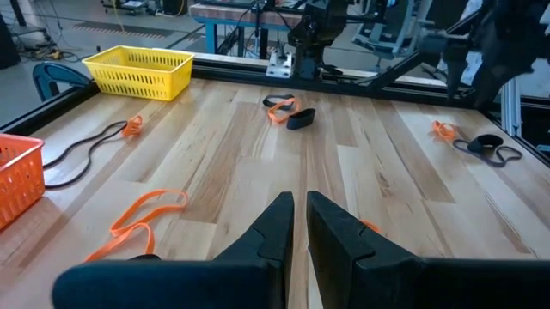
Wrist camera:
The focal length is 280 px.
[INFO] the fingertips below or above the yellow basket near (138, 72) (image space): below
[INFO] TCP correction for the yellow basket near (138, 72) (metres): 0.231 left, 0.031 up
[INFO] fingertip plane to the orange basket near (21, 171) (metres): 0.126
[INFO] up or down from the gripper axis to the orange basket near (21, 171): down
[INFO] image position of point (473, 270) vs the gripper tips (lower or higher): lower
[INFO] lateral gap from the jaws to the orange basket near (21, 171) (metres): 0.234 left
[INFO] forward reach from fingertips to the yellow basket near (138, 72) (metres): 0.363
